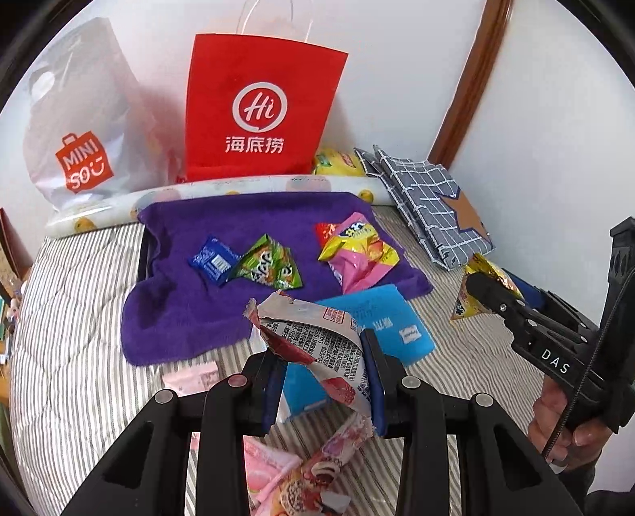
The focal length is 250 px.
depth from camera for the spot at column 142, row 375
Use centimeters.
17.3 centimeters.
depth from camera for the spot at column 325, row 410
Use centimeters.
19.8 centimeters.
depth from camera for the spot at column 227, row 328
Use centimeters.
20.4 centimeters.
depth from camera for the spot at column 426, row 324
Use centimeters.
30.2 centimeters.
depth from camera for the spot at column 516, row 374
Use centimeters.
26.5 centimeters.
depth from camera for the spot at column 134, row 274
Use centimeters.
24.7 centimeters.
